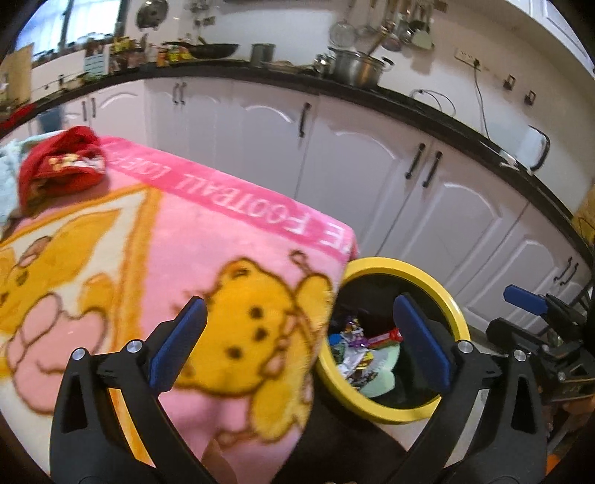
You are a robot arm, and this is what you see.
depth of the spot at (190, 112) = 95.8cm.
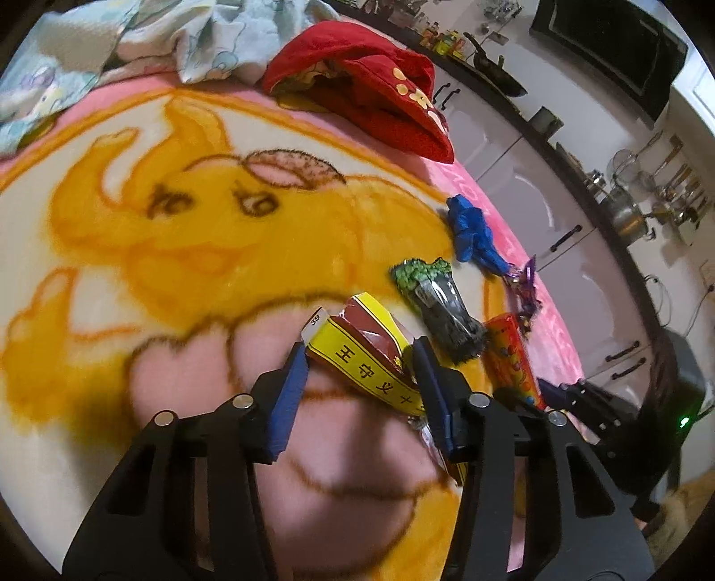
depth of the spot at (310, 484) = 9.2cm.
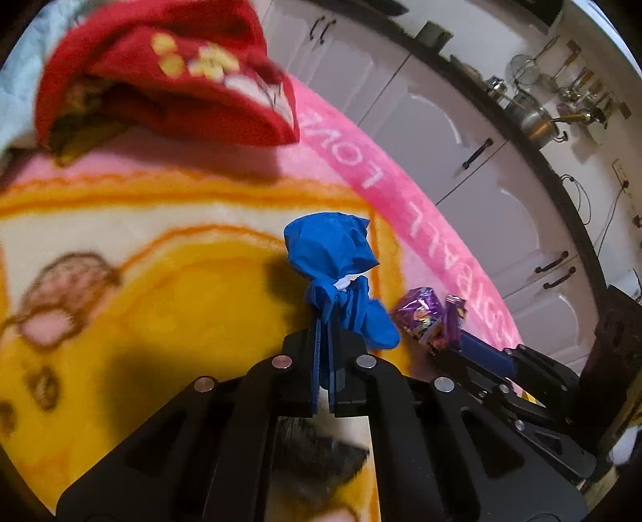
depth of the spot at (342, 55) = 69.4cm.
